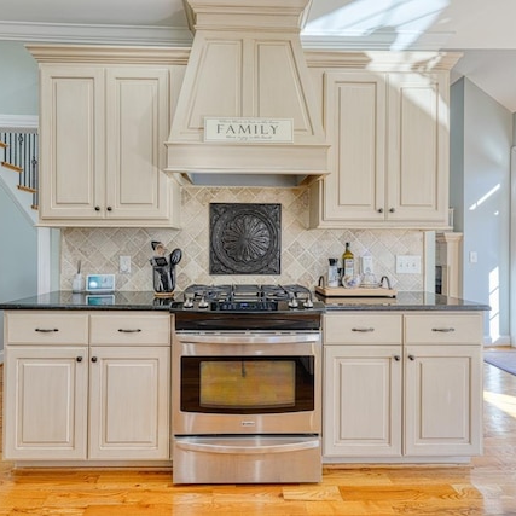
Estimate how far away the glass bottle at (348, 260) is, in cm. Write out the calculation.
Edge pixels: (347, 242), (348, 274)
Real size ~ 21.7 cm
Size in pixels = sqrt((348 - 347)**2 + (274 - 242)**2) = 32 px
Focal length ~ 440 px
Depth = focal length * real size / size in pixels = 440 * 21.7 / 32 = 298.4 cm
